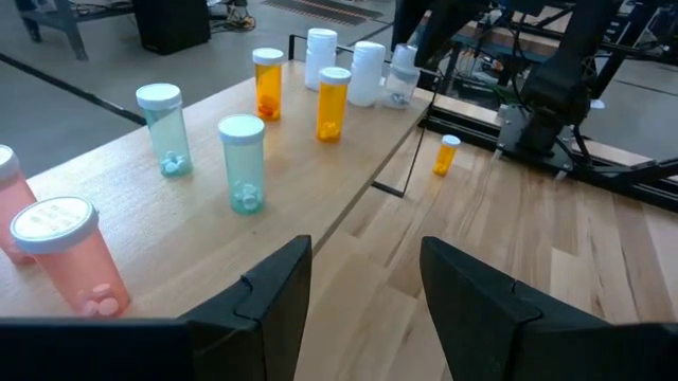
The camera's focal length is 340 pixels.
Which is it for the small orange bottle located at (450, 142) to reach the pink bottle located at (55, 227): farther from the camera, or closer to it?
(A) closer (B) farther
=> (A) closer
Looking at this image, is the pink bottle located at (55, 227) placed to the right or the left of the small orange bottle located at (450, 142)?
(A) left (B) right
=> (A) left
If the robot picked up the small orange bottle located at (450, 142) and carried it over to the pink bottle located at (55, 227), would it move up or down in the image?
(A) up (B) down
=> (B) down
